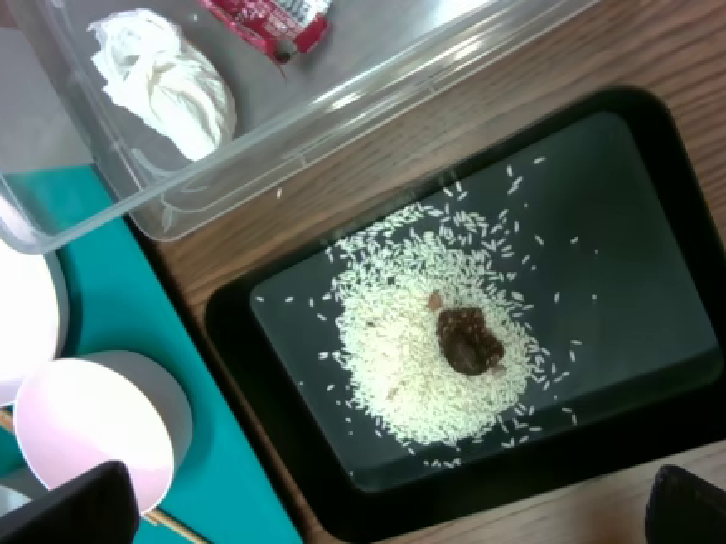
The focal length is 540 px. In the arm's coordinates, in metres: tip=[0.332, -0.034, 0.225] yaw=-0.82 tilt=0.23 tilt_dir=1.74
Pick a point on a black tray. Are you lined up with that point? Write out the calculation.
Black tray: at (667, 390)
Going straight down, the gripper lands at: (467, 240)
Offset right in the image: about 0.121 m
Offset up in the image: about -0.083 m
Image right, in the arm's axes = (cos(yaw), sin(yaw)) = (cos(-0.82), sin(-0.82)) = (0.682, -0.731)
Image up, in the arm's axes = (-sin(yaw), cos(yaw)) = (0.731, 0.682)
Move = offset right * image right + offset up * image up = 0.121 * (0.682, -0.731) + (-0.083) * (0.731, 0.682) = (0.022, -0.145) m
Target = tip + move = (0.332, -0.034) + (0.022, -0.145) = (0.354, -0.179) m
Distance to move = sqrt(0.022^2 + (-0.145)^2) = 0.147 m
Lined up (within 0.02 m)? 0.147 >= 0.02, so no
